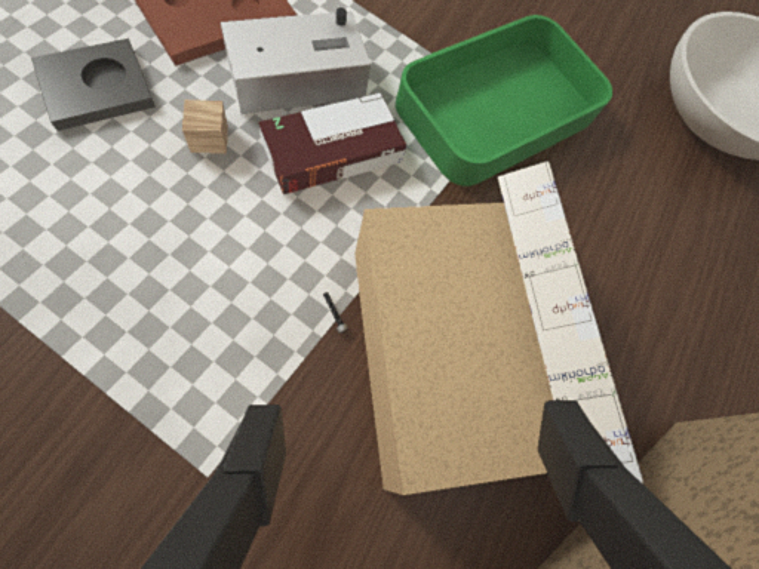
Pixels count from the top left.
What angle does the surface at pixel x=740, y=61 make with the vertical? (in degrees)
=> 44
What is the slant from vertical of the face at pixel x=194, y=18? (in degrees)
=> 90
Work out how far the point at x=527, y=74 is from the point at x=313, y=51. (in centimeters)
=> 17
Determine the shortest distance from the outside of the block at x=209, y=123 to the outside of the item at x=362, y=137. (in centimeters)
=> 2
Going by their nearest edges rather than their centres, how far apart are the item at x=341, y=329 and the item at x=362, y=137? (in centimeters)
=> 7
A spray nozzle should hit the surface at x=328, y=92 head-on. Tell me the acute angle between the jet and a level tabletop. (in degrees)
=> 0
